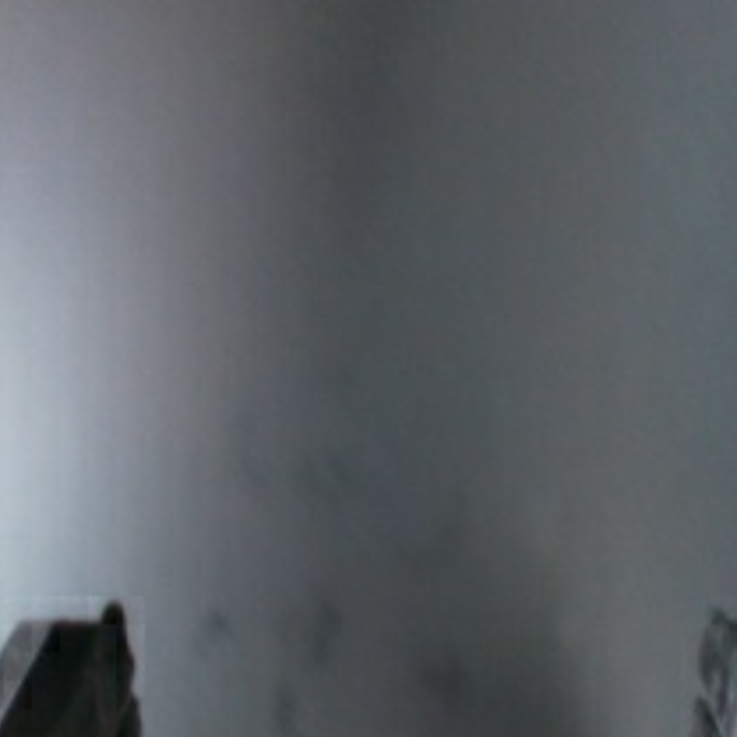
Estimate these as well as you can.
In camera coordinates, pixel x=502, y=569 has a depth of 19 cm.
By my estimate, pixel x=149, y=537 is 19 cm from the camera.
Pixel x=216, y=202 sits 16 cm from the camera.
Weighing pixel x=192, y=565 against pixel x=290, y=118 for camera distance, the nearer is pixel x=290, y=118.
By my estimate, pixel x=156, y=410 is 18 cm from the camera.
From where the picture was taken, pixel x=128, y=213 is about 16 cm away.
